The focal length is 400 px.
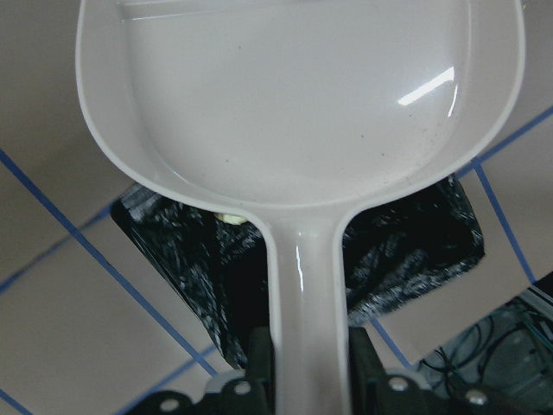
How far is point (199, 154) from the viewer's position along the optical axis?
0.23 m

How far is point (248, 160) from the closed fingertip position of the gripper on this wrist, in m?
0.12

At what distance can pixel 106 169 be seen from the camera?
465mm

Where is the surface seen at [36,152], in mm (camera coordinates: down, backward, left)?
(-62, -449, 271)

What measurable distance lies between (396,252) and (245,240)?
6.92 inches

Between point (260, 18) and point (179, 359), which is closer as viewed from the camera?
point (260, 18)

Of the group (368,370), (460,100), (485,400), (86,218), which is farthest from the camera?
(86,218)

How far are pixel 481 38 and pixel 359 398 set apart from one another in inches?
7.53

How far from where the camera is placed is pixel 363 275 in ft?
1.54

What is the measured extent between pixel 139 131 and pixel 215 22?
83 mm

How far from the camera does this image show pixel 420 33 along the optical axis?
0.740ft

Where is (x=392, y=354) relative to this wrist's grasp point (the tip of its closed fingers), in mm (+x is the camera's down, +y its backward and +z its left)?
(160, -432, -157)

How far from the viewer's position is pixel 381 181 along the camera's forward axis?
0.22 meters

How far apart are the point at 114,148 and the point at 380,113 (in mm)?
145

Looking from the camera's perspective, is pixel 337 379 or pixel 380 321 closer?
pixel 337 379

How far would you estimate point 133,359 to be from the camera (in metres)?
0.53

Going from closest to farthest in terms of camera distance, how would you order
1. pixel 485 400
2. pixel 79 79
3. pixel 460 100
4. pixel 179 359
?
pixel 485 400 → pixel 79 79 → pixel 460 100 → pixel 179 359

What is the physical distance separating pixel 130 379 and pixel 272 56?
0.48 m

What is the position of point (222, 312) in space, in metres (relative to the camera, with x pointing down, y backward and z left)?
(0.120, -0.461, 0.064)

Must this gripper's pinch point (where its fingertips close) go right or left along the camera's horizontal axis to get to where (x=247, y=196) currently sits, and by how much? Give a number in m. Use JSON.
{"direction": "left", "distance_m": 0.029}

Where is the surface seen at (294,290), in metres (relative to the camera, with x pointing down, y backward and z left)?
(0.032, -0.156, -0.006)

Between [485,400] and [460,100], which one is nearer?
[485,400]

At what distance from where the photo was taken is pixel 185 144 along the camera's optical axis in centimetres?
23.3

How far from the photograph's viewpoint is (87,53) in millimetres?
207

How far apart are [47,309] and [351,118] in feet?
1.50

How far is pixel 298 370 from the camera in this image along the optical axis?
14.5 cm

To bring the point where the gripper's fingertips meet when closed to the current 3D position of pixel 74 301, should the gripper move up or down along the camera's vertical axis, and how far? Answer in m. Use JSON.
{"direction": "down", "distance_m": 0.059}
